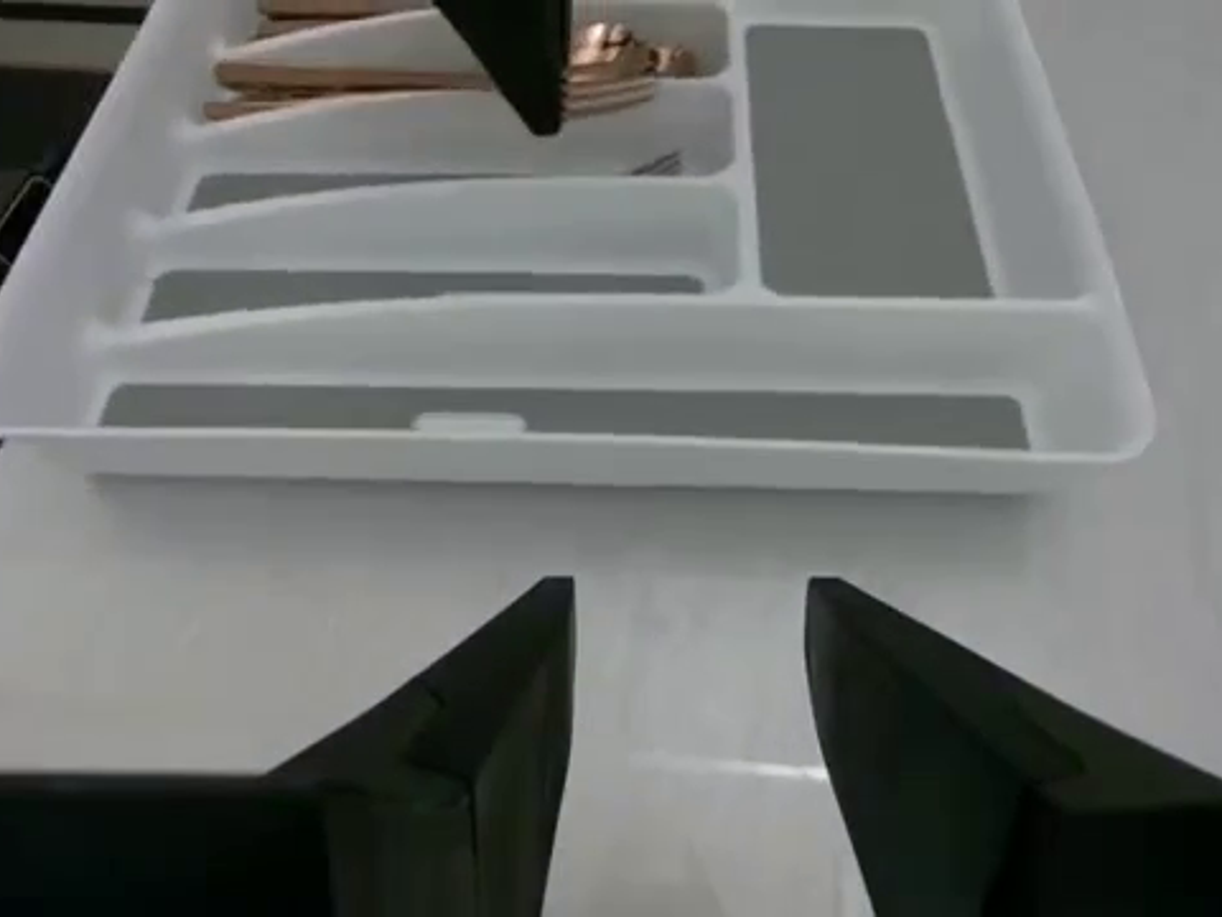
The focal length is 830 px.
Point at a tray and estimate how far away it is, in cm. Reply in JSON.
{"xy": [210, 352], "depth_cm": 31.4}
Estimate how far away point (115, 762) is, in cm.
25.6
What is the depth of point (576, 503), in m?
0.296
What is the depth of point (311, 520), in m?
0.296
